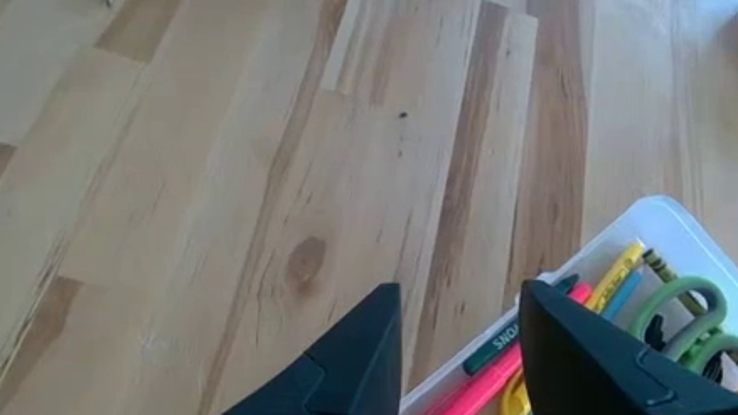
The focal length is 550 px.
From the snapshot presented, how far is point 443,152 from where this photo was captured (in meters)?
0.327

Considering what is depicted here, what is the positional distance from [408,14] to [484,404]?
249mm

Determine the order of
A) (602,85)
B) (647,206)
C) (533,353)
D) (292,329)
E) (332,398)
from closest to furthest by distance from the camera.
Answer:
(332,398)
(533,353)
(292,329)
(647,206)
(602,85)

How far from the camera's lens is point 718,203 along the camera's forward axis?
1.146 ft

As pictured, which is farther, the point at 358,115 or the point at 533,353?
the point at 358,115

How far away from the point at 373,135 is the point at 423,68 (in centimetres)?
6.3

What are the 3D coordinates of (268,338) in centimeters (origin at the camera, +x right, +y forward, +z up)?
(-4.8, 26.9, -6.4)

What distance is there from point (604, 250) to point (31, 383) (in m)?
0.298

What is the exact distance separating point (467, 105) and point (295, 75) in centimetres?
10.8

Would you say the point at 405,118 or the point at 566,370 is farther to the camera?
the point at 405,118

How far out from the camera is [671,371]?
0.206 feet

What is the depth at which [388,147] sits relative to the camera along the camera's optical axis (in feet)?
1.054

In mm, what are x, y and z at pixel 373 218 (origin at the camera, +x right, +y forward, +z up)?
(3, 302, -6)

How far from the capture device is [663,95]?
37.9 centimetres

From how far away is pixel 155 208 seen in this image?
0.284 meters

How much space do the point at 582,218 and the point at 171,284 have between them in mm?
235

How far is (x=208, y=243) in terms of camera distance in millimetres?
282

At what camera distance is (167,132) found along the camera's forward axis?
301mm

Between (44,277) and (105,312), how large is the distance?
0.033 m

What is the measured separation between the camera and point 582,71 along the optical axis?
0.373 meters

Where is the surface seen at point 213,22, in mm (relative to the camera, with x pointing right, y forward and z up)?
(-93, 334, 111)

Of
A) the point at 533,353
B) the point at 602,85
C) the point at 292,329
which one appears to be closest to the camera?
the point at 533,353

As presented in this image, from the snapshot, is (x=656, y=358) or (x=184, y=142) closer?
(x=656, y=358)
